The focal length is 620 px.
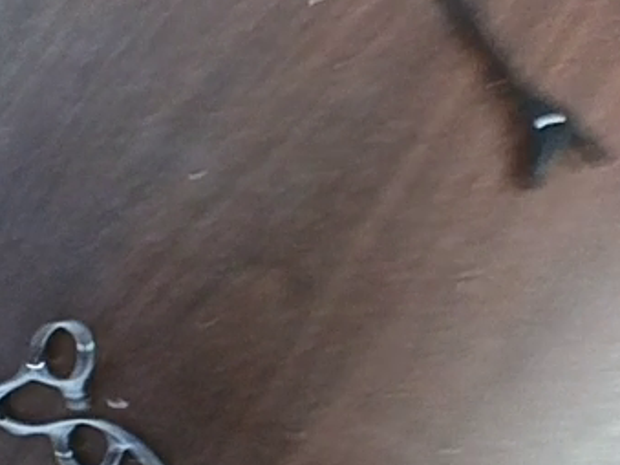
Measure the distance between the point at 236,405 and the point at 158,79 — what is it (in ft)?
0.395

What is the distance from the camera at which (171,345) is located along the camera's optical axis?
0.679 ft

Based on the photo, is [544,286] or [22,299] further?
[22,299]

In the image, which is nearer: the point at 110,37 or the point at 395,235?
the point at 395,235

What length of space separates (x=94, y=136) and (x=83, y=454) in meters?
0.118

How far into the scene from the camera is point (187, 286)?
20.8 centimetres

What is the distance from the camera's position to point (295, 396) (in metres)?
0.196

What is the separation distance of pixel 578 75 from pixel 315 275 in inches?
4.40

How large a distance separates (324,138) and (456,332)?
77 mm

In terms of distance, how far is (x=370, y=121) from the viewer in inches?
7.98

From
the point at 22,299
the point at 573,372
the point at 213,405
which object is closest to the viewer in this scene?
the point at 573,372

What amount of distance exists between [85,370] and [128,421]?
2.5 centimetres

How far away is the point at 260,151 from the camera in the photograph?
0.686 ft

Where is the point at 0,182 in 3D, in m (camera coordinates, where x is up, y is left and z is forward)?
(0.023, 0.126, 0.231)

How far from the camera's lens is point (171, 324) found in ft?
0.682

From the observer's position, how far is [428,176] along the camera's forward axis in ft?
0.644

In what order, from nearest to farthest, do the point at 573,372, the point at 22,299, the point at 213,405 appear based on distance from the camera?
1. the point at 573,372
2. the point at 213,405
3. the point at 22,299

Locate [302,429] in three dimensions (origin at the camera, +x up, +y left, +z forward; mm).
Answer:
(-64, 3, 194)

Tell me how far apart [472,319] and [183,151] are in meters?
0.115

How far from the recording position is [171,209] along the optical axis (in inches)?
8.39

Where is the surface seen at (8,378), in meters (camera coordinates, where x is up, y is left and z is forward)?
(-0.053, 0.121, 0.220)

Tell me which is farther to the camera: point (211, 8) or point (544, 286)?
point (211, 8)

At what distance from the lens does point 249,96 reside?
0.213 metres
